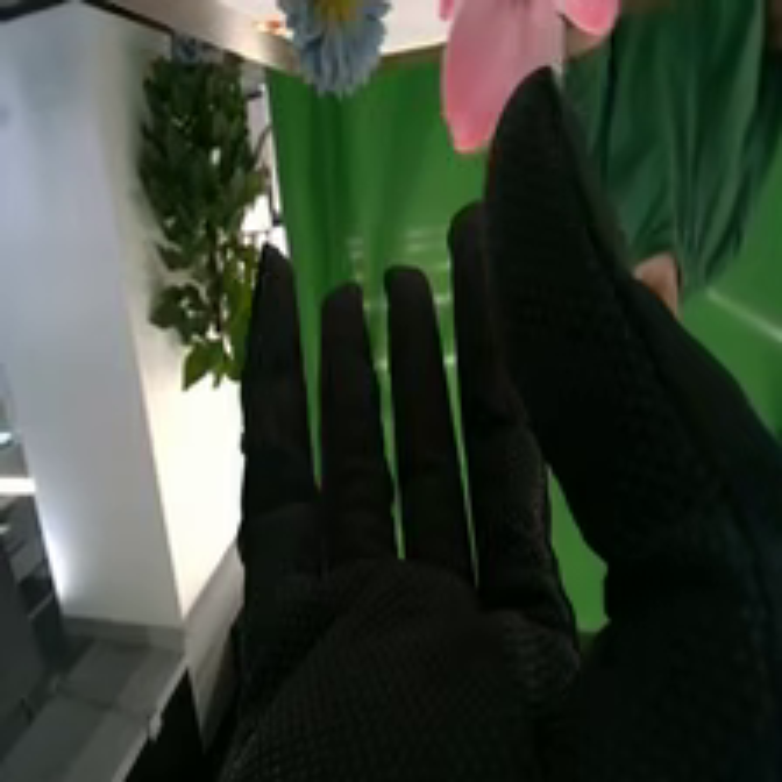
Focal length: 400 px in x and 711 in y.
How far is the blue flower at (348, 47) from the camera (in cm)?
13.3
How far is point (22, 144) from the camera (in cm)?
215.2
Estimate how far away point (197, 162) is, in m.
2.432
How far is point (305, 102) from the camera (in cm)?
126.9
